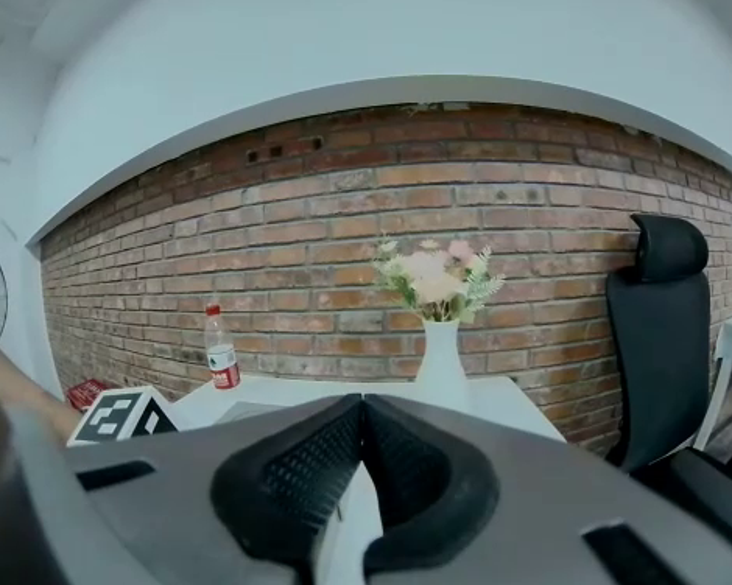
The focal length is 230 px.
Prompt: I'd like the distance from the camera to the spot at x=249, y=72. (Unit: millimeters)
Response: 388 millimeters

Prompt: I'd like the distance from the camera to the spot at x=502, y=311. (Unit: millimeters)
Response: 508 millimeters

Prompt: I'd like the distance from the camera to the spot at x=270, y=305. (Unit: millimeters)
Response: 588 millimeters

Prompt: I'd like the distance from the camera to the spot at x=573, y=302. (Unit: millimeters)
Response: 477 millimeters

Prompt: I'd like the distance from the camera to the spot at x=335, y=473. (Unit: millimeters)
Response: 88 millimeters

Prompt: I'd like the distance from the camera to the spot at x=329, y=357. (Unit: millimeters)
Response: 581 millimeters

